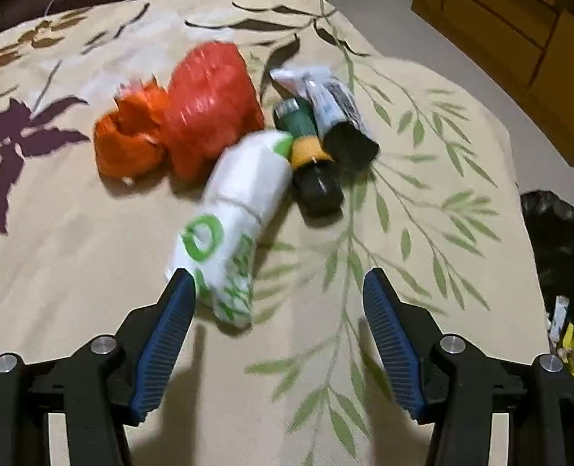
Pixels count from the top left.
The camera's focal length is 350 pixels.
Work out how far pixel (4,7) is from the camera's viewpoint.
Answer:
110.7 cm
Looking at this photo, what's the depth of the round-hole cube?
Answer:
Not in the image
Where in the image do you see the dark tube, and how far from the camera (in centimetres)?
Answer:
(341,122), 15.6 cm
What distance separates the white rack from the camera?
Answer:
Can't see any white rack
